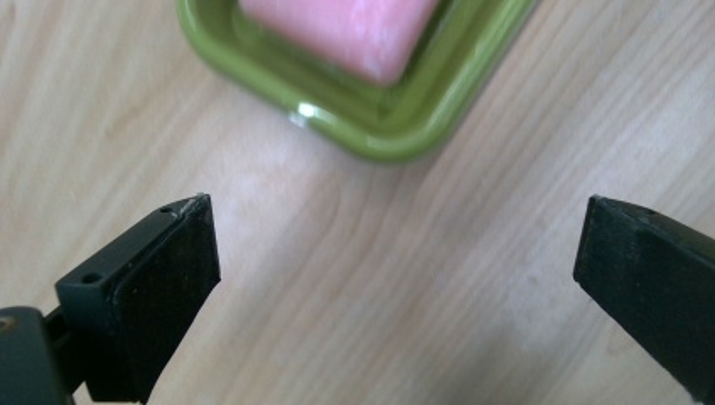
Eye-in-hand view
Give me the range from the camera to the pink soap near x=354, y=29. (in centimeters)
10.2

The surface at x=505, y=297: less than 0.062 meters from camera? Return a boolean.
False

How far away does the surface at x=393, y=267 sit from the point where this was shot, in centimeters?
15.2

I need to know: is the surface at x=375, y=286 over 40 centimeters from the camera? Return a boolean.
False

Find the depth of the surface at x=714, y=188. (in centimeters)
13.9

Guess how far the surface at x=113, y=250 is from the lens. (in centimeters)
6.5

